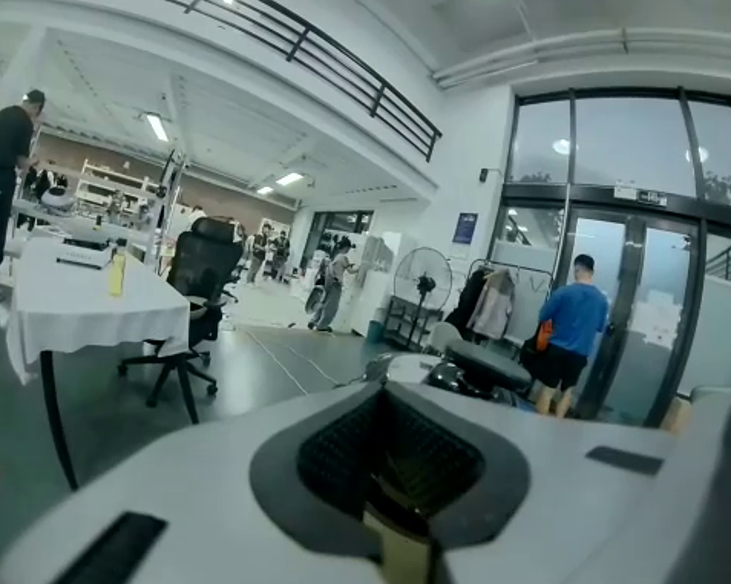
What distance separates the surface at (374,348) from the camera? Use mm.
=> It's roughly 3183 mm from the lens.
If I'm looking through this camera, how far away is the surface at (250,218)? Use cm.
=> The depth is 520.7 cm.
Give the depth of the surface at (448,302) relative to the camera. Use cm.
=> Estimated at 307.5 cm.
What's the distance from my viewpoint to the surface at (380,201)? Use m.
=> Its depth is about 4.421 m.
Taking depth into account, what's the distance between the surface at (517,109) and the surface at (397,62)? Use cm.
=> It comes to 211.6 cm.
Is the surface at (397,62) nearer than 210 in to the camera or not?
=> yes
